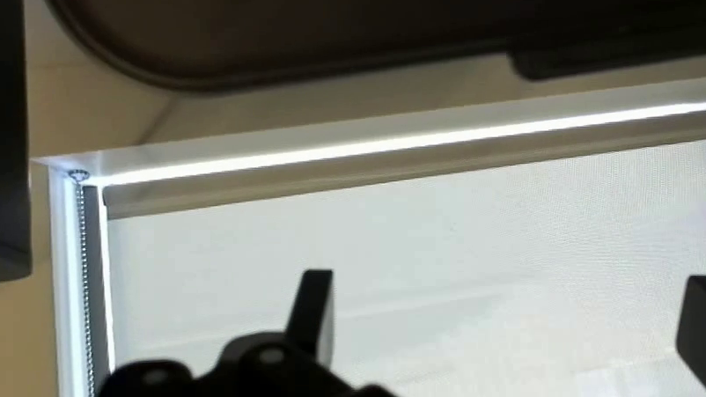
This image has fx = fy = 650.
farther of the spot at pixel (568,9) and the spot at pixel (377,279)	the spot at pixel (377,279)
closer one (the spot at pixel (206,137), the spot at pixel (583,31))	the spot at pixel (583,31)
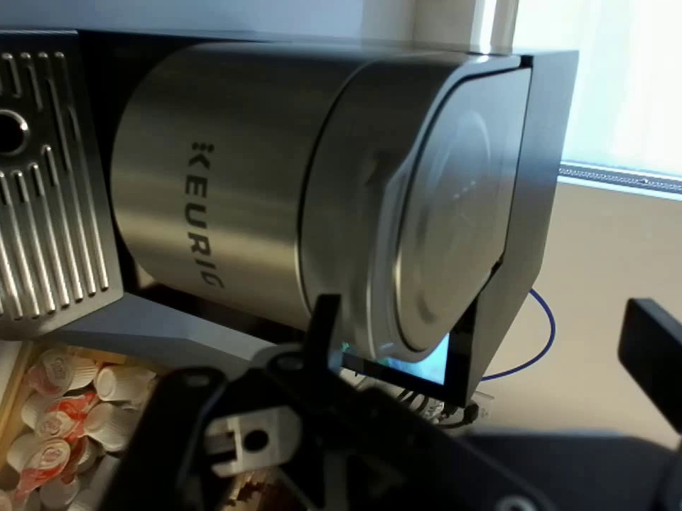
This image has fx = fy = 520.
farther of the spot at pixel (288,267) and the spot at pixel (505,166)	the spot at pixel (505,166)
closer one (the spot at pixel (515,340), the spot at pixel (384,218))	the spot at pixel (384,218)
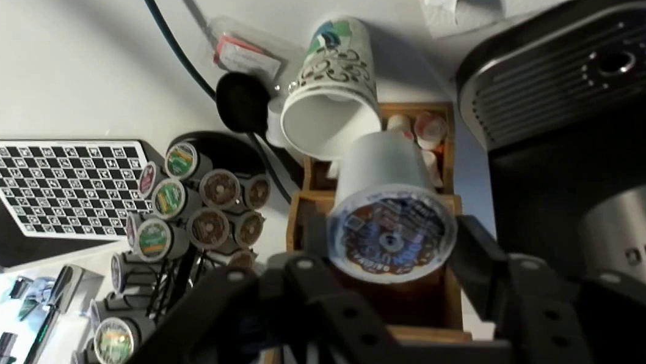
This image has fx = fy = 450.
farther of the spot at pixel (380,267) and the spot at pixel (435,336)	the spot at pixel (435,336)
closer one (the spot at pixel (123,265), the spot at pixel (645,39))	the spot at pixel (645,39)
